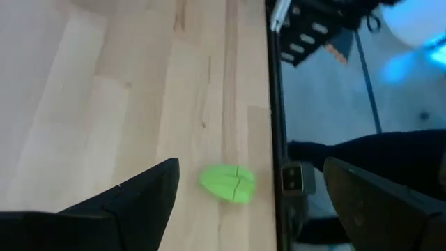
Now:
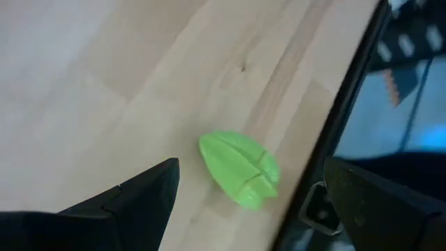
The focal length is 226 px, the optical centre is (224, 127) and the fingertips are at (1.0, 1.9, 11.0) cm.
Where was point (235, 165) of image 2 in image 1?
[225, 183]
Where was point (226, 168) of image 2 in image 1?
[220, 187]
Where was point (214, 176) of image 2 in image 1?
[218, 195]
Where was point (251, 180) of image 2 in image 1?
[237, 186]
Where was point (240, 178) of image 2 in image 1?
[232, 188]
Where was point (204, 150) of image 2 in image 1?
[204, 182]
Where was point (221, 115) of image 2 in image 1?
[205, 159]
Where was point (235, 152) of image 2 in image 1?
[223, 176]
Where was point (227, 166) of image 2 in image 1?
[221, 186]
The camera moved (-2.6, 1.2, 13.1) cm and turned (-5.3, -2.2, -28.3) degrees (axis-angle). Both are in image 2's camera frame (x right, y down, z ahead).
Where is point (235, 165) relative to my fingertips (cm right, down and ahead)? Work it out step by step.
Same point in image 1: (225, 183)
Lens distortion: small
Without the rotation = (225, 183) rotated by (5.3, 2.2, 28.3) degrees = (212, 158)
Shift in x = 212 - 235 = -23 px
Pixels from centre = 212 - 224 = -12 px
Depth = (focal length * move right - pixels from centre * move ahead) / shift = (226 * (-2.6) - (-12) * 13.1) / (-23) = (-587.6 - (-157.2)) / (-23) = -430.4 / (-23) = 18.7 cm
Right of the camera = (x - centre x) * depth / focal length = (235 - 224) * 18.7 / 226 = 0.9 cm
Down from the camera = (y - centre y) * depth / focal length = (165 - 127) * 18.7 / 226 = 3.1 cm
Offset = (right, down, depth) - fingertips = (0.9, 3.1, 18.7) - (1.0, 1.9, 11.0) = (-0.1, 1.2, 7.7) cm
Would closing now pinch that exact spot? no
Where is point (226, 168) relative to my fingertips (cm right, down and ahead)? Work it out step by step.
Same point in image 1: (220, 187)
Lens distortion: small
Without the rotation = (220, 187) rotated by (5.3, 2.2, 28.3) degrees = (206, 159)
Shift in x = 206 - 226 = -20 px
Pixels from centre = 206 - 224 = -18 px
Depth = (focal length * move right - pixels from centre * move ahead) / shift = (226 * (-2.6) - (-18) * 13.1) / (-20) = (-587.6 - (-235.8)) / (-20) = -351.8 / (-20) = 17.6 cm
Right of the camera = (x - centre x) * depth / focal length = (226 - 224) * 17.6 / 226 = 0.2 cm
Down from the camera = (y - centre y) * depth / focal length = (168 - 127) * 17.6 / 226 = 3.2 cm
Offset = (right, down, depth) - fingertips = (0.2, 3.2, 17.6) - (1.0, 1.9, 11.0) = (-0.8, 1.3, 6.6) cm
Would closing now pinch that exact spot? no
